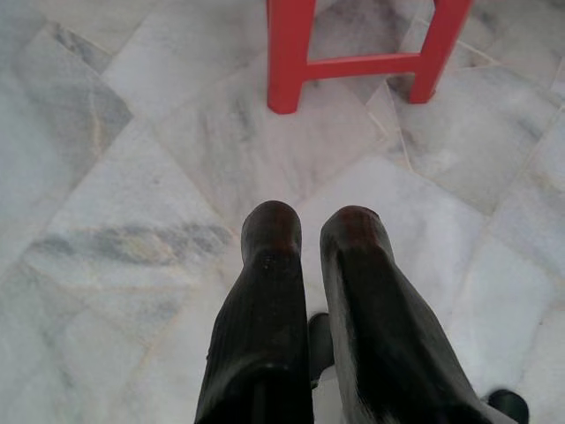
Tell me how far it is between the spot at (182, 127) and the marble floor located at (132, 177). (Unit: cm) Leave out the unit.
14.3
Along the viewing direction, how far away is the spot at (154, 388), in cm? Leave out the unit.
63.0
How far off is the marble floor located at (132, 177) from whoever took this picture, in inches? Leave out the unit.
28.2
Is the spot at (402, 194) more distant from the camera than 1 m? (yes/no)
no
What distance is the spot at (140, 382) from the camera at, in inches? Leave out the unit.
24.9
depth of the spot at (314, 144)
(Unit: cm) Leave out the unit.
72.3
